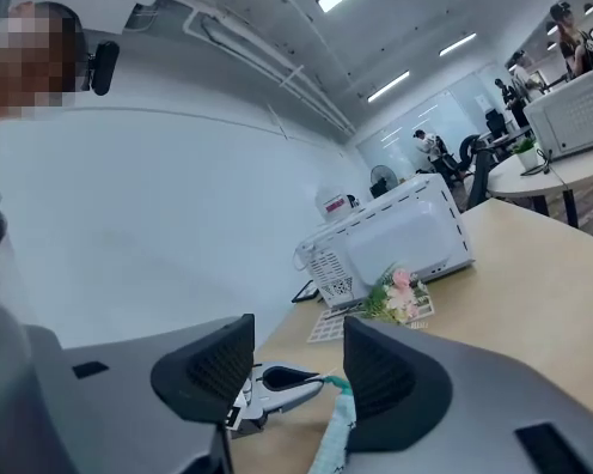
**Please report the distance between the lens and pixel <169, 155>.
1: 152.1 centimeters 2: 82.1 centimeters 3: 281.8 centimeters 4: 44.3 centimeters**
2

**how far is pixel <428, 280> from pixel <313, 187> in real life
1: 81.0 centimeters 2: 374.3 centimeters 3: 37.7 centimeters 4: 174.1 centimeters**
4

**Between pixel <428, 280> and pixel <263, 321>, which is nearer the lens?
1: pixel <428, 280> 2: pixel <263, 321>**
1

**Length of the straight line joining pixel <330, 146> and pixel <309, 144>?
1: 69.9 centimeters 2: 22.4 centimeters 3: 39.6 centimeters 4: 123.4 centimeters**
4

